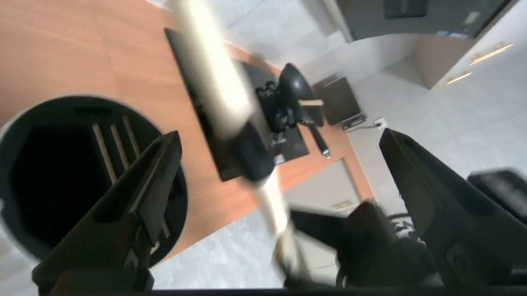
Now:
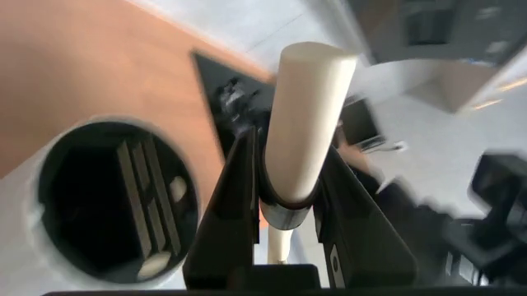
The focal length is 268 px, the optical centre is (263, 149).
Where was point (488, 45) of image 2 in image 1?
[466, 16]
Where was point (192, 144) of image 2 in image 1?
[173, 127]
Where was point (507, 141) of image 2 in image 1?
[479, 113]
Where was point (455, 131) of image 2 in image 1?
[432, 106]
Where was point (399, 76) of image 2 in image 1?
[377, 53]
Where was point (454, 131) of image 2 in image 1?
[431, 105]
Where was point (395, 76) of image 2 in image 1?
[373, 53]
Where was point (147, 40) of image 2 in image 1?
[116, 17]
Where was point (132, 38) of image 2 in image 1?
[98, 13]
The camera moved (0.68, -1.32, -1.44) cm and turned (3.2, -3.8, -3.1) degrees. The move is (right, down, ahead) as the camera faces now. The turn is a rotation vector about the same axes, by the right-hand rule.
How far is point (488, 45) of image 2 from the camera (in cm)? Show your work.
Match in image 1: (466, 16)
Lens distortion: small
Without the rotation = (466, 16) rotated by (-3.2, 3.8, 3.1) degrees = (497, 39)
Disparity in x = 497 − 488 = 9 px, too small to triangulate
Depth by eye ≈ 86.3 cm
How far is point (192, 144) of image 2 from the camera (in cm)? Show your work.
Match in image 1: (173, 127)
Lens distortion: small
Without the rotation = (173, 127) rotated by (-3.2, 3.8, 3.1) degrees = (194, 138)
Disparity in y = 138 − 144 = -6 px, too small to triangulate
Depth by eye ≈ 59.3 cm
